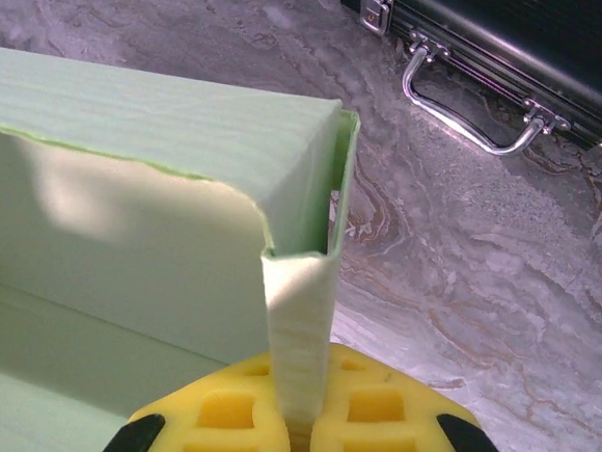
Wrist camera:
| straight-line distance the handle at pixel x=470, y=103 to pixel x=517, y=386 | 20.5 centimeters |
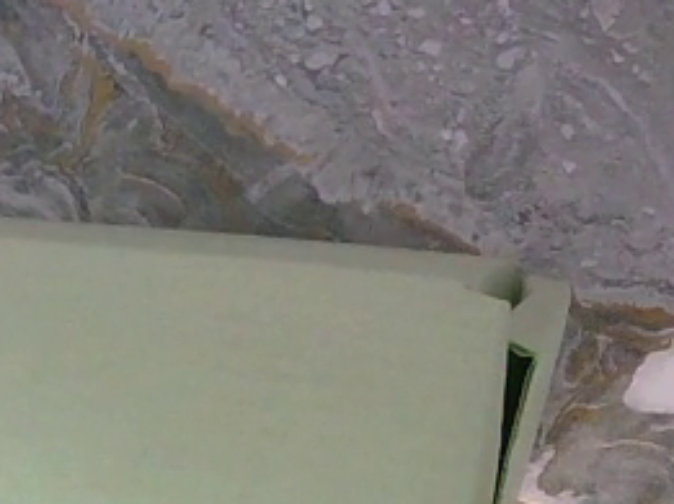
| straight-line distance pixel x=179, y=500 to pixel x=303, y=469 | 1.0 centimeters |
